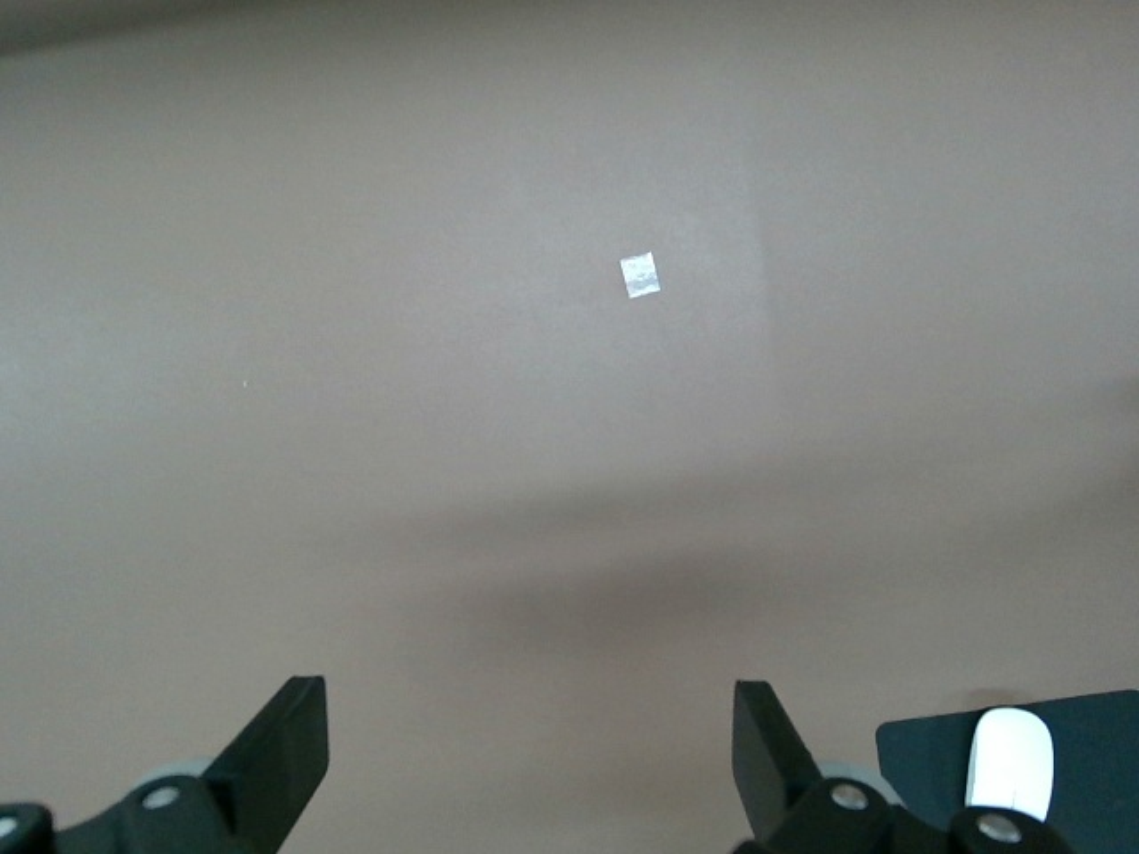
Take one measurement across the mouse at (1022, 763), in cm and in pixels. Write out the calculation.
Physical span ~ 6.0 cm
Opposite edges: (971, 756), (1052, 768)
Apparent span = sqrt((1052 - 971)**2 + (768 - 756)**2) = 82 px
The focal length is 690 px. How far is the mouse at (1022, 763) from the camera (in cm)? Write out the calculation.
Distance = focal length * physical span / apparent span = 690 * 6.0 / 82 = 50.5 cm
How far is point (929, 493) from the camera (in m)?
0.525
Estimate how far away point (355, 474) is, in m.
0.552
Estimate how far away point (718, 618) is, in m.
0.545
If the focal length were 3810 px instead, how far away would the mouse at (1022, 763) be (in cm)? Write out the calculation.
Distance = focal length * physical span / apparent span = 3810 * 6.0 / 82 = 278.8 cm
